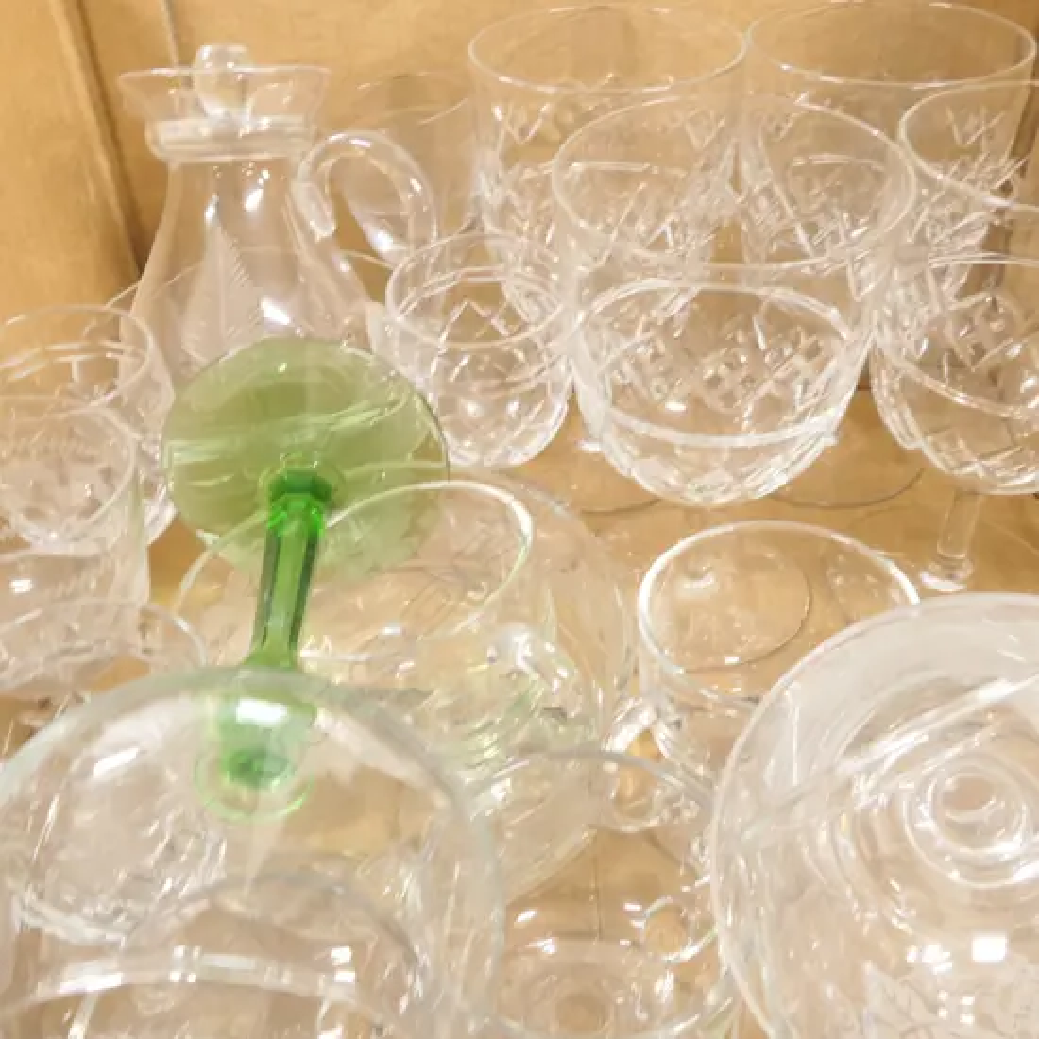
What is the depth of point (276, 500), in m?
0.204
